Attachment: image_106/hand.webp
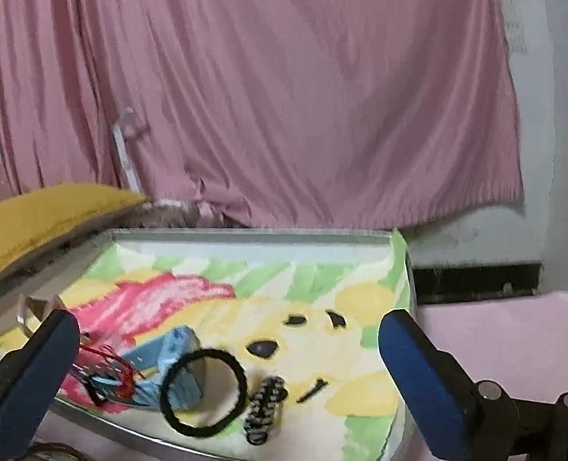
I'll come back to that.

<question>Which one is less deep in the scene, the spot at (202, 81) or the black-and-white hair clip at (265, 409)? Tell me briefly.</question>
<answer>the black-and-white hair clip at (265, 409)</answer>
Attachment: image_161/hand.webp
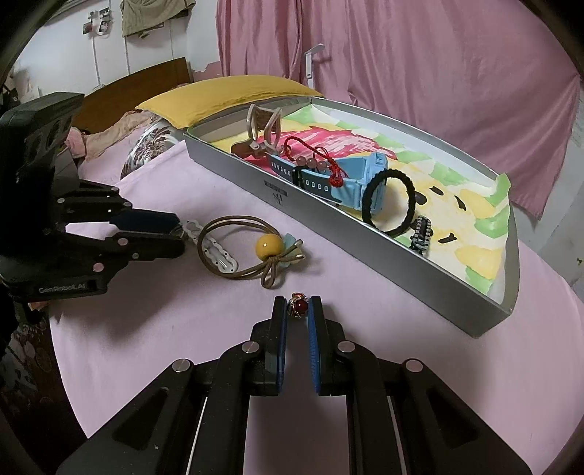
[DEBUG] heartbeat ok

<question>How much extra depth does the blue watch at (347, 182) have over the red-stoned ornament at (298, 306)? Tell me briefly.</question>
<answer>The blue watch at (347, 182) is farther by 0.03 m.</answer>
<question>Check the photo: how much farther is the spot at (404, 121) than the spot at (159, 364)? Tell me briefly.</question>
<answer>0.91 m.</answer>
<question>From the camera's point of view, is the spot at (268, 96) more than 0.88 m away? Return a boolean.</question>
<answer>false</answer>
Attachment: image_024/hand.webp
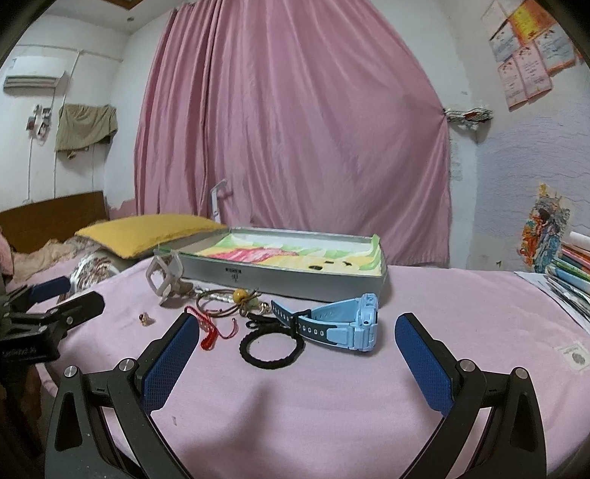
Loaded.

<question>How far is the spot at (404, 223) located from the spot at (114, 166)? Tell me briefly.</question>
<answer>roughly 2.84 m</answer>
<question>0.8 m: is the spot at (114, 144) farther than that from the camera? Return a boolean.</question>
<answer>true</answer>
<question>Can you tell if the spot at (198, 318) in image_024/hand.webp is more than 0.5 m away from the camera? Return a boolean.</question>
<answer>false</answer>
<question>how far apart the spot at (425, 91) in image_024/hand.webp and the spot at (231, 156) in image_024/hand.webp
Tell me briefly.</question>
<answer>It comes to 1.39 m.</answer>
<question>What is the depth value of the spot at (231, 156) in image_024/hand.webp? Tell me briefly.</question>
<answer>Roughly 1.53 m from the viewpoint.</answer>
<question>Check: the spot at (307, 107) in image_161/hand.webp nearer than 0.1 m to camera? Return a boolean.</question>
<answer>false</answer>
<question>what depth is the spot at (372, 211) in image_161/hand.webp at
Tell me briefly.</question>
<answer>That's 0.16 m.</answer>
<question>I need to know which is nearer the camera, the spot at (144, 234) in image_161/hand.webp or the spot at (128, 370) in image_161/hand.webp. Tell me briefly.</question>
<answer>The spot at (128, 370) in image_161/hand.webp is closer.</answer>
